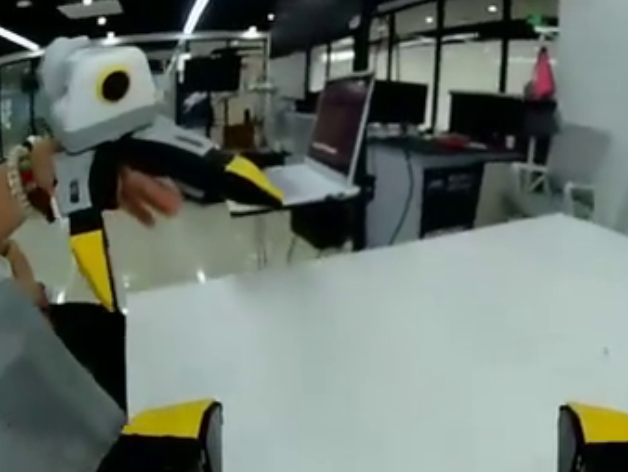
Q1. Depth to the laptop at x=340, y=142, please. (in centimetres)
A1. Roughly 83.8 centimetres.

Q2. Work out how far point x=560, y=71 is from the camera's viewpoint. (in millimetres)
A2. Point x=560, y=71 sits about 1991 millimetres away.

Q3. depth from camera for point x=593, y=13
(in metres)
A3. The depth is 1.657 metres.

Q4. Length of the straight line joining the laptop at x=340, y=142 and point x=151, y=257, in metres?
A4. 2.196 metres

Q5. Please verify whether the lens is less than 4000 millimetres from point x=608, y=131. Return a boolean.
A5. true

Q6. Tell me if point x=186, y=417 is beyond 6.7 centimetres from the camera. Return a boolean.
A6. true

